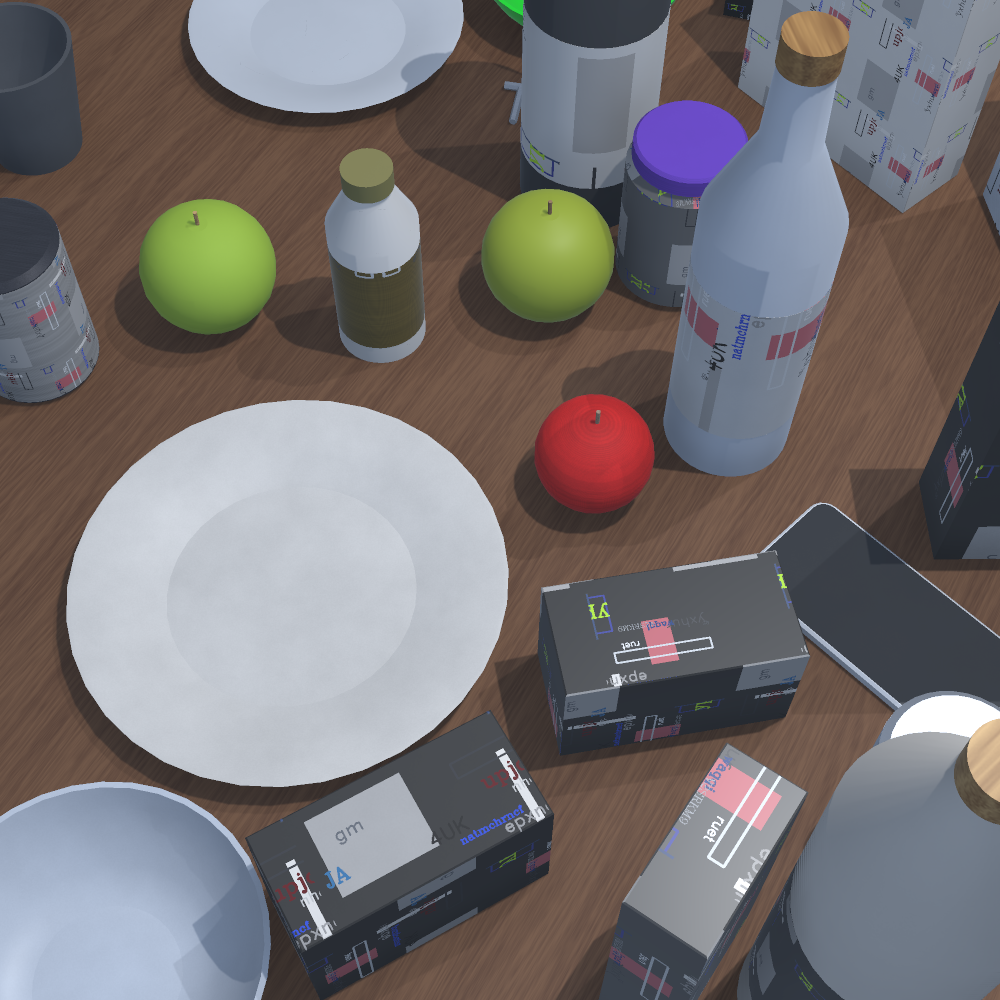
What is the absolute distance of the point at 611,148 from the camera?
36.79 inches

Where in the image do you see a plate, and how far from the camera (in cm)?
(287, 593), 84.4 cm

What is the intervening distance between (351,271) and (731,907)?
44.6 cm

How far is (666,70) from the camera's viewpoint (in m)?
1.079

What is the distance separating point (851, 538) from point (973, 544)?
0.068m

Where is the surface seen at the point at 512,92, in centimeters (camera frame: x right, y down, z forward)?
(0.9, -29.2, 106.6)

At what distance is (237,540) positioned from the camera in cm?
86.3

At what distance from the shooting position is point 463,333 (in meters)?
0.949

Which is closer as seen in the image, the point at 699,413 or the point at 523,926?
the point at 523,926

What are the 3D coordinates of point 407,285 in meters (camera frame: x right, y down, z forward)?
(-0.055, -0.128, 0.886)

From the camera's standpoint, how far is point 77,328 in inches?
35.15

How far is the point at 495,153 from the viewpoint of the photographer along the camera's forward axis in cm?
103.4

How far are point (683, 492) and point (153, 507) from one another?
1.023ft

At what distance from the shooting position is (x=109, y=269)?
3.205ft

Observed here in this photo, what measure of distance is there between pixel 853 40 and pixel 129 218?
48.9 cm

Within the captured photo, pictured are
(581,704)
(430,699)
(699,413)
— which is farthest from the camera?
(699,413)

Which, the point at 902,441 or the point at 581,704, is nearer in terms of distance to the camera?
the point at 581,704

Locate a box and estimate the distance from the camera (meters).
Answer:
(669, 651), 0.745 meters

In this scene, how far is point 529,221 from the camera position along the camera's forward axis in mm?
899
